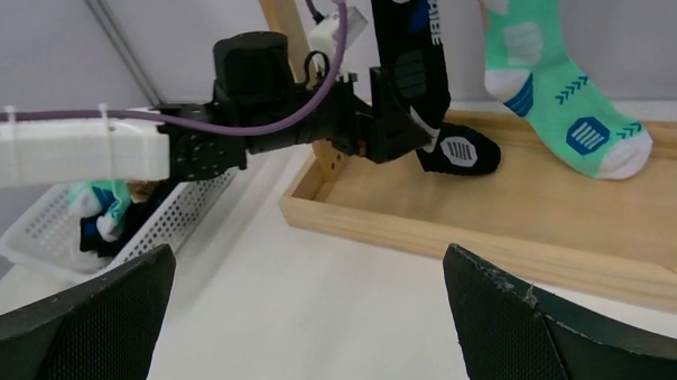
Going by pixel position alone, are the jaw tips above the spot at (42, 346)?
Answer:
Yes.
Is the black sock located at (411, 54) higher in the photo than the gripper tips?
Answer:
Yes.
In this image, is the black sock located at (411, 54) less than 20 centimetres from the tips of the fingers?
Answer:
No.
